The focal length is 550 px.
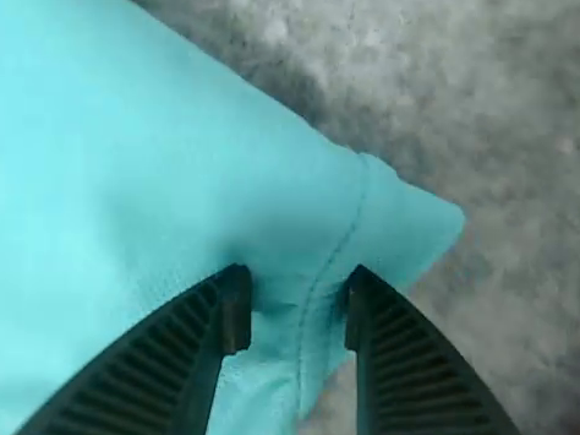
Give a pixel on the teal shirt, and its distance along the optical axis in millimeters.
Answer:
[72, 170], 116 millimeters

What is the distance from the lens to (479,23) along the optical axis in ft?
0.365

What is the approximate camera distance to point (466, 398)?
0.090 m

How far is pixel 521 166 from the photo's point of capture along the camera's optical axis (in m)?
0.123

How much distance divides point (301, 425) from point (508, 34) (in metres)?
0.106

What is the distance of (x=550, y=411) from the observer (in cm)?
14.9

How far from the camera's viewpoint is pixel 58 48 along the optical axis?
10.5cm

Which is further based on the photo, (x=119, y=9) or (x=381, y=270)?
(x=381, y=270)

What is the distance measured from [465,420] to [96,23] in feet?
0.310

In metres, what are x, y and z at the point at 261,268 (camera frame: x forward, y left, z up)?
(0.126, 0.007, -0.012)

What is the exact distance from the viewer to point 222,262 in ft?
0.412

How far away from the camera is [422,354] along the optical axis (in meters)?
0.100

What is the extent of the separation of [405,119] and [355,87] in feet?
0.043

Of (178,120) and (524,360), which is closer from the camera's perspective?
(178,120)

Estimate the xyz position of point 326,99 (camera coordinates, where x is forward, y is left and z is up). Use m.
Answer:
(0.116, -0.008, 0.025)

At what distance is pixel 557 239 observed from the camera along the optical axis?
13.0 cm

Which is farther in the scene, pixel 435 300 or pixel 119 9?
pixel 435 300

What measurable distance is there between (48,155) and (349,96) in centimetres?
6.4
